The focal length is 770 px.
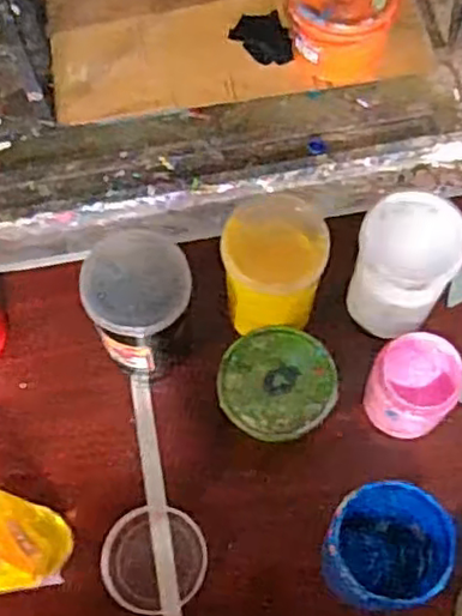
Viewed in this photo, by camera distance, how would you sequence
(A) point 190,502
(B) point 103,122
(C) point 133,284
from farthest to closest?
(B) point 103,122 → (A) point 190,502 → (C) point 133,284

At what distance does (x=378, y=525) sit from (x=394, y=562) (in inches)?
1.20

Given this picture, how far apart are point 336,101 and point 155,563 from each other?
1.211 meters

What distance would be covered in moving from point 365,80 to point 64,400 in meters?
1.138

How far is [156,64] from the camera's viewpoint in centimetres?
173.6

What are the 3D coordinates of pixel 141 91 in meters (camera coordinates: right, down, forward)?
(-0.198, -0.476, 1.715)

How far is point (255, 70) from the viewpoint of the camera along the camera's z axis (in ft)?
5.593

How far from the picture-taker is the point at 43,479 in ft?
2.602

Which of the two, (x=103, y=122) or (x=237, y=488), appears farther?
(x=103, y=122)

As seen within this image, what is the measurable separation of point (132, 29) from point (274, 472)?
1287mm

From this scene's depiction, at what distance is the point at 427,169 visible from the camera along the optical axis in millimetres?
1704

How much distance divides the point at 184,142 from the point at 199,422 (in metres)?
0.960

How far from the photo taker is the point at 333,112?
167.0cm

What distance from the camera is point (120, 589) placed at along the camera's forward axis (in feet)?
2.378

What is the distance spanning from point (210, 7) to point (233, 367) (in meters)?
1.249

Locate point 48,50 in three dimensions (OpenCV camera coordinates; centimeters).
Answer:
(-41.4, -58.4, 177.8)

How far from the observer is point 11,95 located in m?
1.722

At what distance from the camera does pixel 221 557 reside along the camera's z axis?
760mm

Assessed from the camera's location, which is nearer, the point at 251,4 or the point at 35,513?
the point at 35,513

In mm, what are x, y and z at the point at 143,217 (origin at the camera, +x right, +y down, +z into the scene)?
(-182, -188, 1618)

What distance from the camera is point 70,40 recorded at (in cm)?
177.2

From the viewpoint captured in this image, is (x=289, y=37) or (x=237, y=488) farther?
(x=289, y=37)

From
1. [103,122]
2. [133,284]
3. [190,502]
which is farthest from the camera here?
[103,122]
